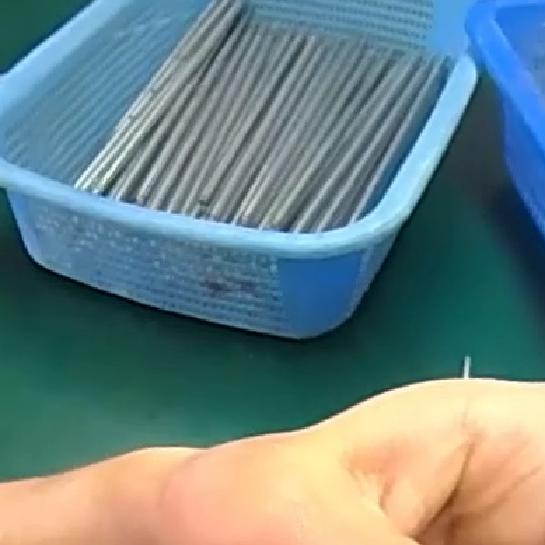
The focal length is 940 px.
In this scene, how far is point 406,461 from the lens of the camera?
0.173 meters

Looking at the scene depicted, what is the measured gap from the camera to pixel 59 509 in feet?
0.787

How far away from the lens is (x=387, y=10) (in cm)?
67.4

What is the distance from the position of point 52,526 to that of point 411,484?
0.109 metres

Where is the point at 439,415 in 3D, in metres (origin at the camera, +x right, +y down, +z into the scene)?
(0.031, 0.026, 0.177)

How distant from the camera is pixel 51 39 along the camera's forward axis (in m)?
0.537

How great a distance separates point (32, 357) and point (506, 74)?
0.947 ft

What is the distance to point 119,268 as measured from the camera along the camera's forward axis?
498 millimetres

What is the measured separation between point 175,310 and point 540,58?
268mm

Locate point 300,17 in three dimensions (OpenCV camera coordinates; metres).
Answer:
(0.020, -0.188, 0.687)

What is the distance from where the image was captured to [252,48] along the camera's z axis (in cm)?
65.9

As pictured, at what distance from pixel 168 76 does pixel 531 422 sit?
1.623 ft

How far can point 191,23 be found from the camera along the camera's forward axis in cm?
65.5

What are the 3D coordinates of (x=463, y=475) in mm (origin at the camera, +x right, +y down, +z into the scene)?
(34, 36, 172)

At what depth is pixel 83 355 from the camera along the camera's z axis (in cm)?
48.6

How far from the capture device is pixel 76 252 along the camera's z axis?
1.646 feet
